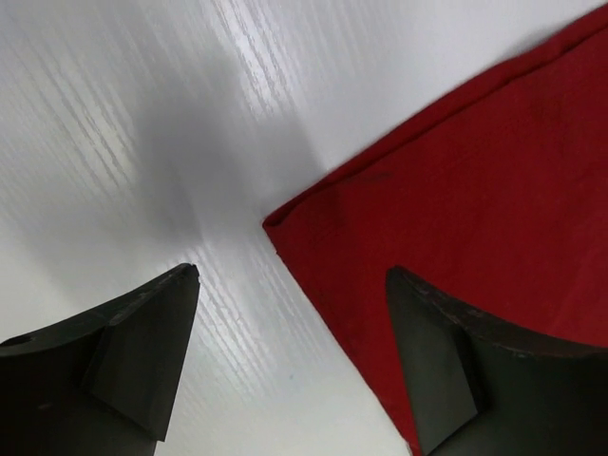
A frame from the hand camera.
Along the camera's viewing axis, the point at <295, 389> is 0.207 meters out.
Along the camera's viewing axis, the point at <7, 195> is 0.141 meters out.
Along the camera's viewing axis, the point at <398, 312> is 0.137 meters out.
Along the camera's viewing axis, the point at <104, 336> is 0.084 meters out.
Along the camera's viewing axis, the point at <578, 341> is 0.248 meters out.
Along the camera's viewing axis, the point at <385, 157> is 0.168 meters out.
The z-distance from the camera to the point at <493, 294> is 0.212 meters.
